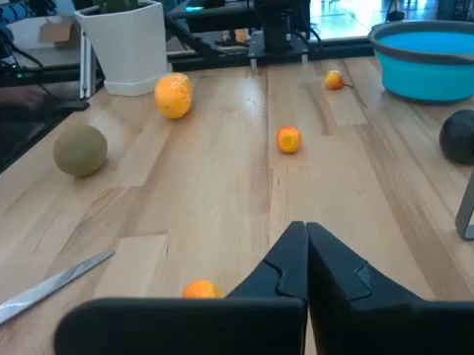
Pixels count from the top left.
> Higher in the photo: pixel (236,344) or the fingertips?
the fingertips
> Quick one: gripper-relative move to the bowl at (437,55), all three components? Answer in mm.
185 right, 61 up and 326 forward
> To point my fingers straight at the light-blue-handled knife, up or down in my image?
down
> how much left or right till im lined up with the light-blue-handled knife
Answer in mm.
195 left
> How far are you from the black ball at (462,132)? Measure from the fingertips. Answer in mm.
285
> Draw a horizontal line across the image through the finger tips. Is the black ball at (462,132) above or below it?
above
